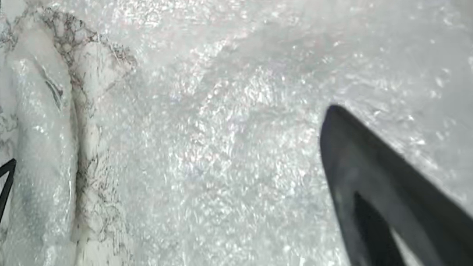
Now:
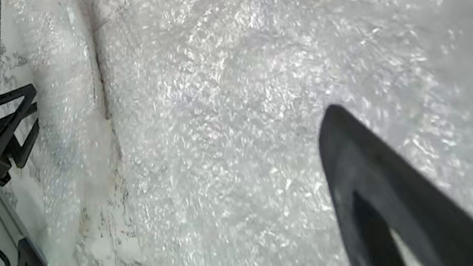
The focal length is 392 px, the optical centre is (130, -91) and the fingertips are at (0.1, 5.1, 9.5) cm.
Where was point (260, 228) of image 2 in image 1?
out of view
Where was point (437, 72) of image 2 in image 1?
[435, 155]
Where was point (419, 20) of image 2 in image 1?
[416, 105]
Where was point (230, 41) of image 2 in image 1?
[240, 115]
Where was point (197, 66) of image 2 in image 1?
[208, 138]
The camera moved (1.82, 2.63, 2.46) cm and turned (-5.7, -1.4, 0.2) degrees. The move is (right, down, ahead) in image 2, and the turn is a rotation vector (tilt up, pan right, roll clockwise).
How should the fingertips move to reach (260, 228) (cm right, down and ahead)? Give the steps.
Same point in image 1: out of view, so can't triangulate
Estimated depth ≈ 24.9 cm
Right of the camera ≈ 8.3 cm
Down from the camera ≈ 18.9 cm
Offset = (right, down, depth) - fingertips = (8.3, 18.9, 24.9) - (0.1, 5.1, 9.5) = (8.2, 13.8, 15.4) cm
Would the fingertips close on that exact spot? no
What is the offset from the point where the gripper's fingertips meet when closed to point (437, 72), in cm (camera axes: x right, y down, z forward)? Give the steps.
Same point in image 1: (435, 155)
Lens distortion: small, but non-square pixels can throw off triangulation
Estimated depth ≈ 17.7 cm
Right of the camera ≈ 13.9 cm
Down from the camera ≈ 6.9 cm
Offset = (right, down, depth) - fingertips = (13.9, 6.9, 17.7) - (0.1, 5.1, 9.5) = (13.8, 1.8, 8.2) cm
Would the fingertips close on that exact spot? no
